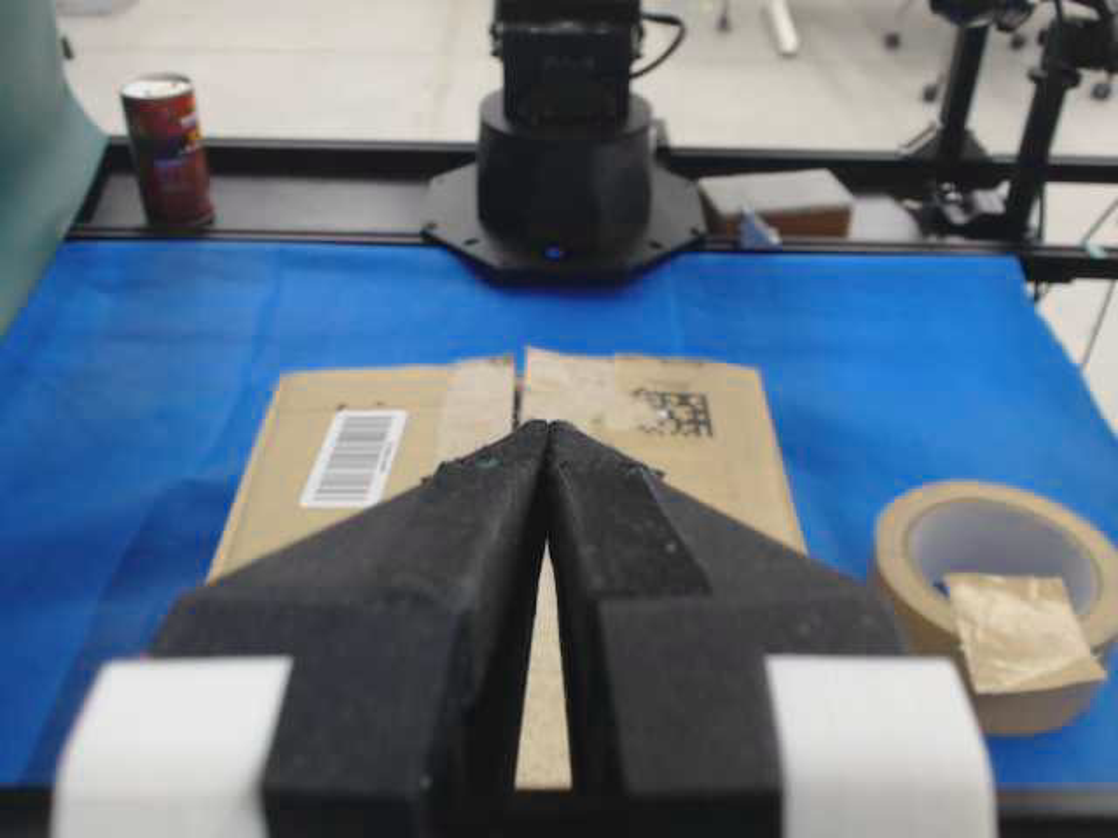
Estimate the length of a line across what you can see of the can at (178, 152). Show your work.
Actual size ≈ 5.2 cm
Opposite edges: (133, 161), (203, 148)
Size in the image = √((203 - 133)² + (161 - 148)²) = 71 px
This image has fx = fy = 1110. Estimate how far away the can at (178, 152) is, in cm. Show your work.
Distance = focal length · actual size / size in the image = 1110 · 5.2 / 71 = 81.3 cm
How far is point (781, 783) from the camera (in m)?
0.06
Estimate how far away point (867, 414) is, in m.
0.64
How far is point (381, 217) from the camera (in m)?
0.86
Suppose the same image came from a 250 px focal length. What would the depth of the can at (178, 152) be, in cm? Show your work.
Distance = focal length · actual size / size in the image = 250 · 5.2 / 71 = 18.3 cm
